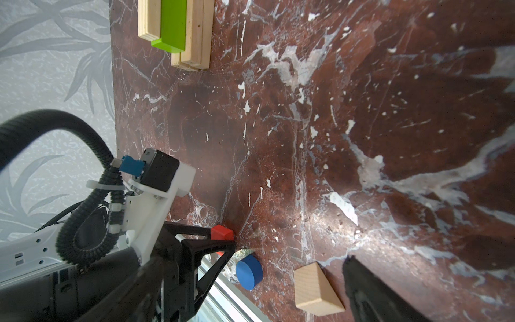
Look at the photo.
Figure out the distance from the fingertips to the light-wood block near column 317, row 300. A rough figure will do. Close to 9 cm.
how to center the jaws on the lime-green brick? left or right, up or down, how much
A rough figure will do. Move the gripper 9 cm to the left and 11 cm up.
Give the depth of the lime-green brick relative to the camera. A rough figure will do. About 21 cm.
